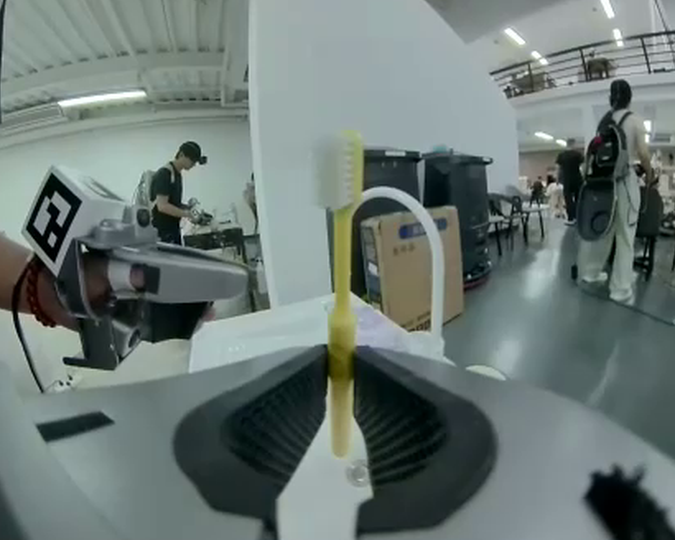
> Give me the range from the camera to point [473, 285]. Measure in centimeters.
181.3
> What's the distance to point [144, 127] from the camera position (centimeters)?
293.9
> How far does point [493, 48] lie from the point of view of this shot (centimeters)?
446.0
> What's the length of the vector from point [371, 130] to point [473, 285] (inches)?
54.9
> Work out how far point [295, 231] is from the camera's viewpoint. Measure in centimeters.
93.1
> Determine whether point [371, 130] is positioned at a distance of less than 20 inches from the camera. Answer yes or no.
No
